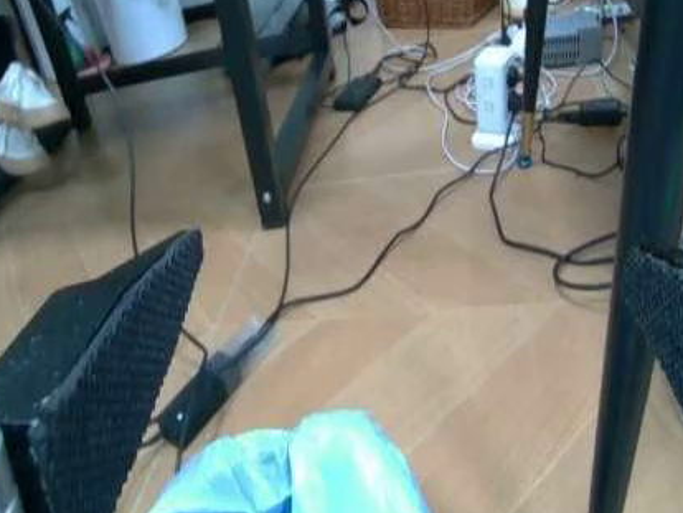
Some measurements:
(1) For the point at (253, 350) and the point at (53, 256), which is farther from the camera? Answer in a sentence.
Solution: Of the point at (253, 350) and the point at (53, 256), the one with the larger depth is the point at (53, 256).
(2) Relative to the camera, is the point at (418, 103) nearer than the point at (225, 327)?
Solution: No
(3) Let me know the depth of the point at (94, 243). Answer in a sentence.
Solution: Seen from the camera, the point at (94, 243) lies at a depth of 1.28 m.
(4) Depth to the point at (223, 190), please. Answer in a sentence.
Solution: The point at (223, 190) appears at a camera distance of 1.33 m.
